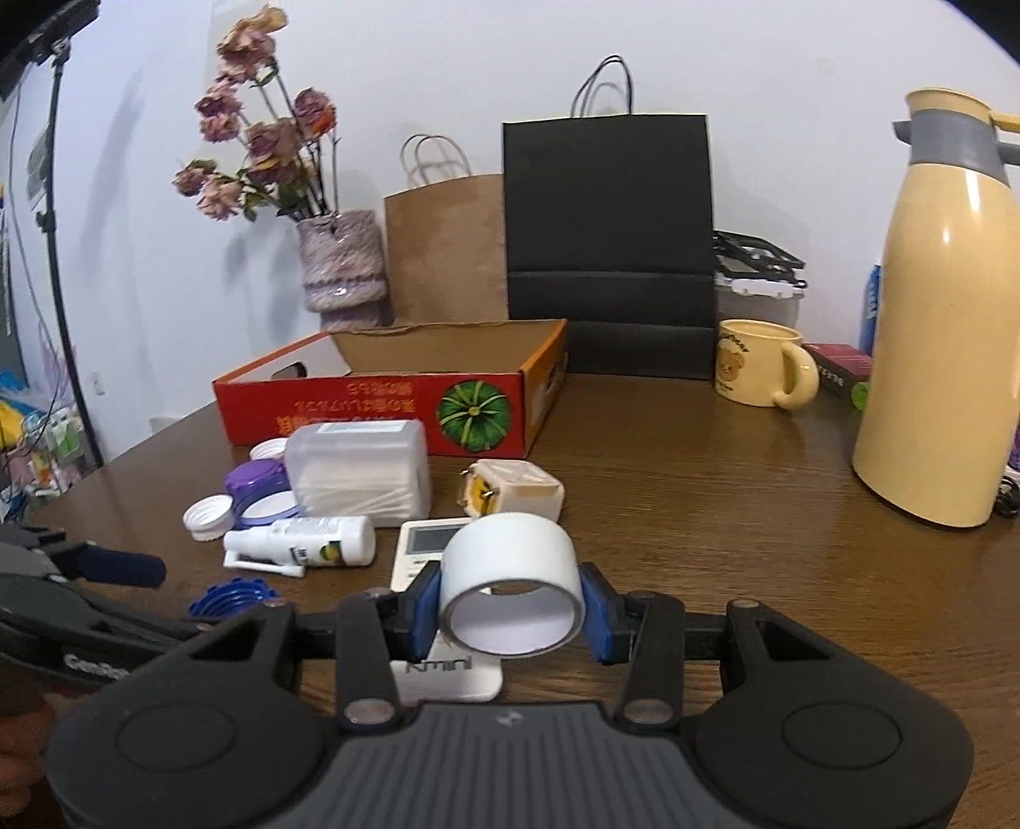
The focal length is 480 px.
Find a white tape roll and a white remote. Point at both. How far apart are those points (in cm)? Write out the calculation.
White tape roll: pixel (510, 574), depth ~ 11.5 cm
White remote: pixel (428, 542), depth ~ 25.5 cm
Gap across the image ~ 4.9 cm
Depth gap = 25.5 - 11.5 = 14.0 cm
Distance = sqrt(gap across the image**2 + depth gap**2) = sqrt(4.9**2 + 14.0**2) = 14.8 cm
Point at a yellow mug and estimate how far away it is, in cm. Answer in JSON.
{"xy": [759, 370], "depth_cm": 43.6}
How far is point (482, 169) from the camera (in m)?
0.610
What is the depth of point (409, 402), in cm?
36.8
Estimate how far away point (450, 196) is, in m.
0.589
